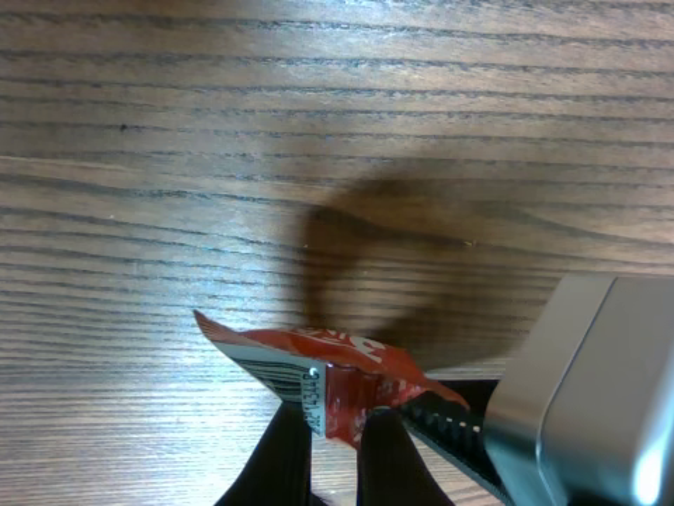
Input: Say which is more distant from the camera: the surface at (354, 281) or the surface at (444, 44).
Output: The surface at (354, 281)
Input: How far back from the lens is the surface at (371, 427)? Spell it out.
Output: Eight centimetres
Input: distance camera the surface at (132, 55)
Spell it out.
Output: Eleven centimetres
